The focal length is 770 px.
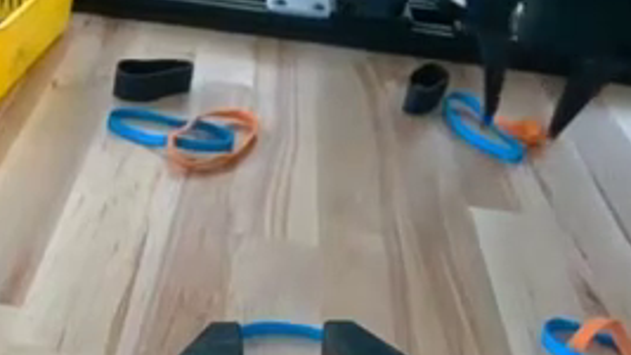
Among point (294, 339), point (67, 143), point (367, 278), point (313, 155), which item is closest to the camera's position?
point (294, 339)

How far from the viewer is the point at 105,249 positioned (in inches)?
14.41

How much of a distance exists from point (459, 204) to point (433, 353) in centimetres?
12.7

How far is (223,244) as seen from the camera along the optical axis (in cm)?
38.6

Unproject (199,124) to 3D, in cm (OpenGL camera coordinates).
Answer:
(-7.3, 3.2, -47.1)

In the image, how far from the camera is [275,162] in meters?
0.460

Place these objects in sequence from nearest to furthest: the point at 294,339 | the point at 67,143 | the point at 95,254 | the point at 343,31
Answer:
the point at 294,339, the point at 95,254, the point at 67,143, the point at 343,31

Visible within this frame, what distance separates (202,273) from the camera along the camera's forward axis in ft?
1.194

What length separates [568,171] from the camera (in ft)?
1.665

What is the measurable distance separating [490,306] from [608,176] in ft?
0.578

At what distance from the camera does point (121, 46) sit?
0.557 m

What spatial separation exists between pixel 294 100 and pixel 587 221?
0.199 metres

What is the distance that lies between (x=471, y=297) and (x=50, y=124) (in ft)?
0.862

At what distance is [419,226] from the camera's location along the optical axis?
1.413 ft

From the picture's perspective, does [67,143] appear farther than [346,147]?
No

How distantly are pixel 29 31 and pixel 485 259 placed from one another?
311 mm

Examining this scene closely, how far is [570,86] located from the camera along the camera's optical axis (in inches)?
18.32

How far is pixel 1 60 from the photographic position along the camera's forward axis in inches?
17.49

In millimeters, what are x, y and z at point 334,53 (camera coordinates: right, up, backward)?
(12, 95, -603)

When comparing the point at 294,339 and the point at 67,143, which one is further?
the point at 67,143

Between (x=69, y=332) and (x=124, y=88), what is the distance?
210 millimetres

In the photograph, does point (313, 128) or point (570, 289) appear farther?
point (313, 128)

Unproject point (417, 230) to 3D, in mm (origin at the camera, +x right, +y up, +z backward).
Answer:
(53, -29, -426)
